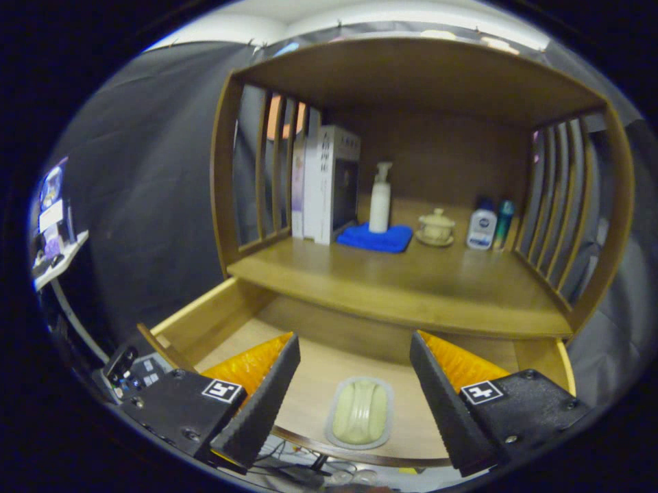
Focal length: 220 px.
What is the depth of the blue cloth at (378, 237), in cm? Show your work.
Real size ≈ 14.6 cm
Opposite edges: (339, 235), (409, 239)
Size in the image = √((409 - 339)² + (239 - 235)²) = 70 px
Depth = focal length · real size / size in the image = 220 · 14.6 / 70 = 45.9 cm
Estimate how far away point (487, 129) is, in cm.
38.2
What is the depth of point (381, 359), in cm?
28.7
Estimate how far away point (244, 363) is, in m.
0.09
